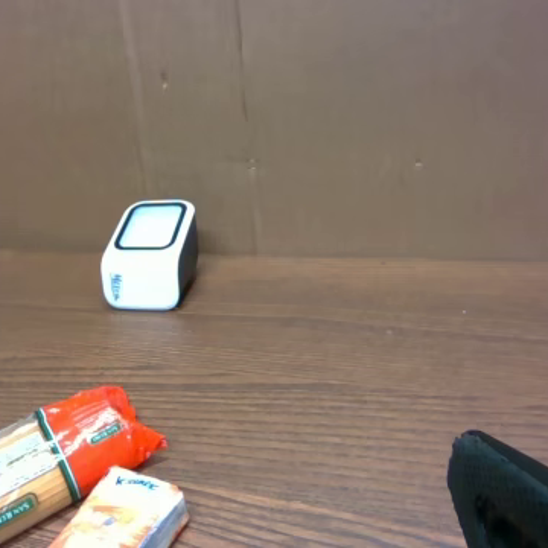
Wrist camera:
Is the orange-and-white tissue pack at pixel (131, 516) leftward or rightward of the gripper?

left

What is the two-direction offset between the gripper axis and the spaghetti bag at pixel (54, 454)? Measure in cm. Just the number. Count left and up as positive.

10.4, -16.5

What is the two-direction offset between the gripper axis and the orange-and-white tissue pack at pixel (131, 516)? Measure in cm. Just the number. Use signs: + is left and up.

4.7, -16.4

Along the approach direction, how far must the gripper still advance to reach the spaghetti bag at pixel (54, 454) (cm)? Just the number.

16.4

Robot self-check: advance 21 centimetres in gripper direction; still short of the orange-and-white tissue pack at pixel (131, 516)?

no

